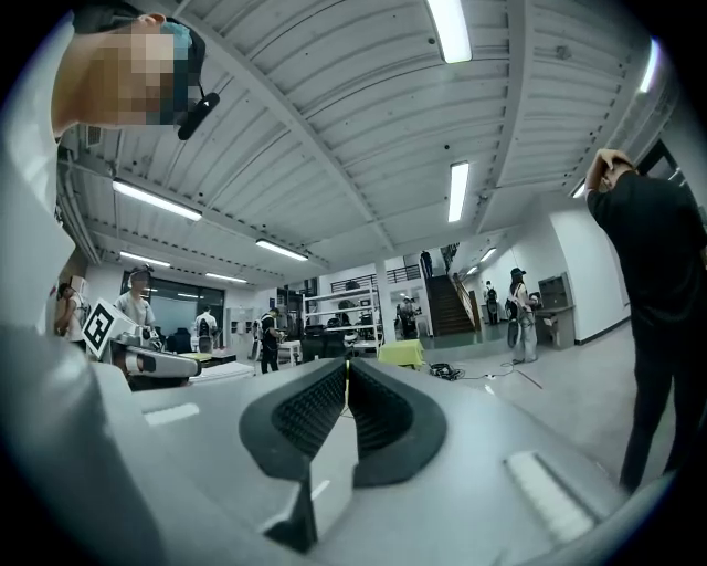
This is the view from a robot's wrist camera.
| farthest of the surface at column 399, row 363 and the surface at column 431, row 158 | the surface at column 399, row 363 |
| farthest of the surface at column 291, row 153 and the surface at column 323, row 233 | the surface at column 323, row 233 |
| farthest of the surface at column 257, row 350 and the surface at column 231, row 210 | the surface at column 257, row 350 |
| the surface at column 363, row 300 camera distance | 16 ft |
| est. distance the surface at column 363, row 300 to the surface at column 231, row 210 | 13 ft |
